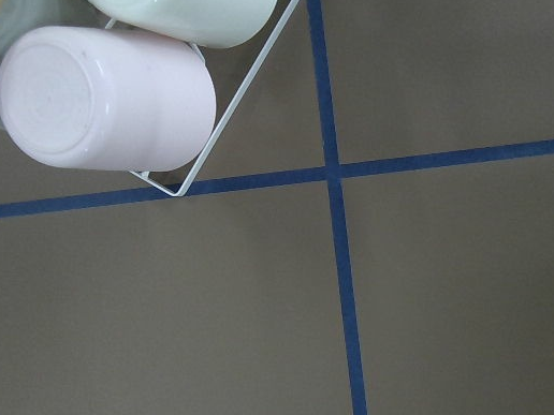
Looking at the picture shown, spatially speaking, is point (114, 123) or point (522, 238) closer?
point (114, 123)

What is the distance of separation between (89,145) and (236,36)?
0.104m

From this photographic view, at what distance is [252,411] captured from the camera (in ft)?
1.172

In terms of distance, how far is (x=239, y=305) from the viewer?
0.358 meters

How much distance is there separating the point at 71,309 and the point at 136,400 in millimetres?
82

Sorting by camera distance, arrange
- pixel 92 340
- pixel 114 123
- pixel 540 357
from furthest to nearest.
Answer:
pixel 92 340 → pixel 540 357 → pixel 114 123

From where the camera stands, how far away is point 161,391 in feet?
1.191

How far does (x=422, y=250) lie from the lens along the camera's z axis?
34.8 centimetres

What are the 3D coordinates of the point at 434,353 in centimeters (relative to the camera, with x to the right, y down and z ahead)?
(11.1, 10.3, 34.7)

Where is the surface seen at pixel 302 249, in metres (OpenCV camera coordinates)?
(0.018, 0.030, 0.355)

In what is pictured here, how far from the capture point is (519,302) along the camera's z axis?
0.342m

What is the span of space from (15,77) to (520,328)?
33.7cm

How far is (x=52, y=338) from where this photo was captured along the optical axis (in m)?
0.370

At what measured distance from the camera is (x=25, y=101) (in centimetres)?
21.0

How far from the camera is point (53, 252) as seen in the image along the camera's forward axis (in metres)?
0.370

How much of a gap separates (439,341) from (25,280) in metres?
0.303

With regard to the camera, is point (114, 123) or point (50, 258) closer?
point (114, 123)

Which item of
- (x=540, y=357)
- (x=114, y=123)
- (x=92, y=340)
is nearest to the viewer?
(x=114, y=123)

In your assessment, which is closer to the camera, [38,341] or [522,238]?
[522,238]

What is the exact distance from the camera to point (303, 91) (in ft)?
1.166

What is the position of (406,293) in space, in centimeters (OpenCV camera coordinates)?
(9.1, 6.1, 34.9)

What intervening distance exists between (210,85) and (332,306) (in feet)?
0.580

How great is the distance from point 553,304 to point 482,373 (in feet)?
0.228
